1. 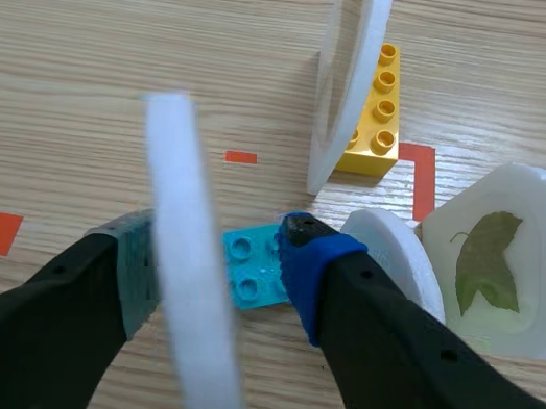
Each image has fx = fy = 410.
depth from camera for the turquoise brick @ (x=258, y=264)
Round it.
7 in.

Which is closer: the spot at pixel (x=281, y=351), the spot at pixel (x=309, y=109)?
The spot at pixel (x=281, y=351).

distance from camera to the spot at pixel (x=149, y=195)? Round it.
8 in.

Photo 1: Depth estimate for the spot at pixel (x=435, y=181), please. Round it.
8 in.

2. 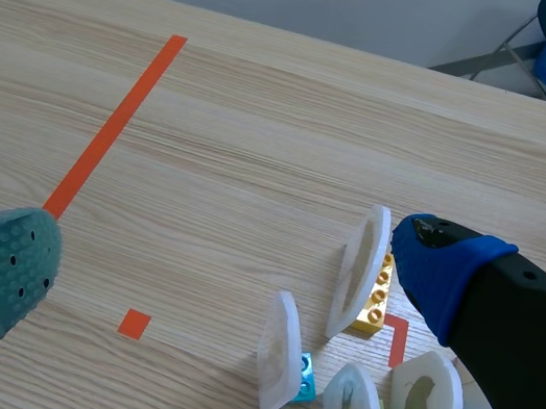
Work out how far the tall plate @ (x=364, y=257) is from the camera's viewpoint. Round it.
11 in.

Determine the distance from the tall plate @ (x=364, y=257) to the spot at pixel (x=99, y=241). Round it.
9 in.

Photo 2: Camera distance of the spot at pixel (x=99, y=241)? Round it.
14 in.

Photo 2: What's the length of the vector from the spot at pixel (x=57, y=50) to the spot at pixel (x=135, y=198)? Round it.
9 in.

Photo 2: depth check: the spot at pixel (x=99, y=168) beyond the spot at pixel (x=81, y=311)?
Yes.

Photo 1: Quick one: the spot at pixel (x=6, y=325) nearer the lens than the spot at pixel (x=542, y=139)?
Yes.

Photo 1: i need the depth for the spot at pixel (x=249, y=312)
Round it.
7 in.

